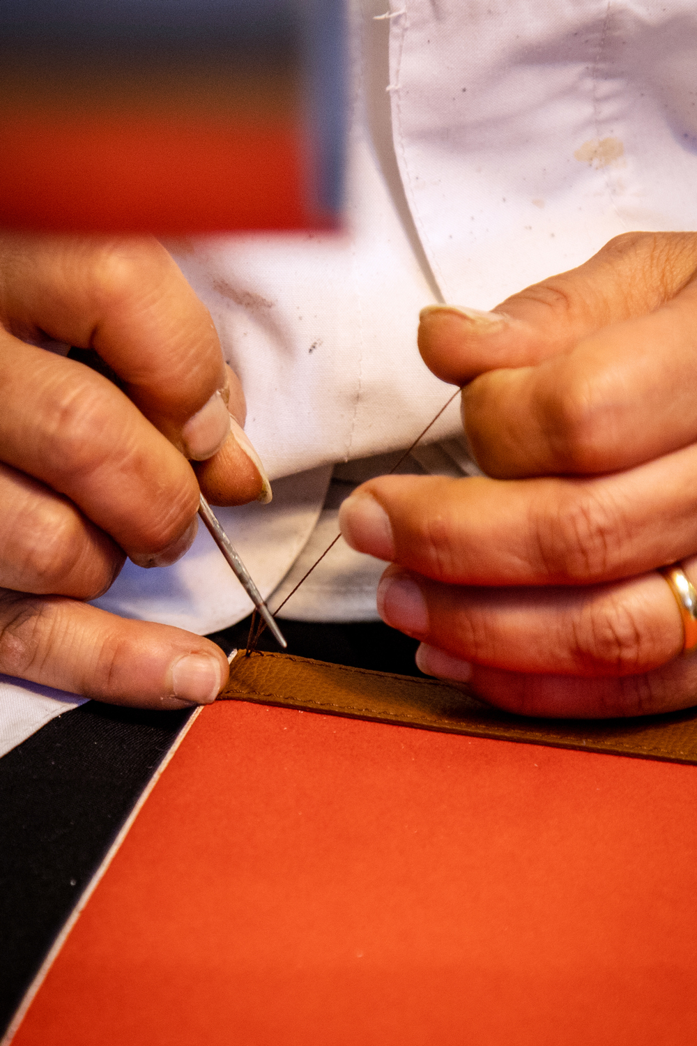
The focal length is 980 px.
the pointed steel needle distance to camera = 6.7 inches
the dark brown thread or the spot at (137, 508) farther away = the dark brown thread
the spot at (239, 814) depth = 5.5 inches
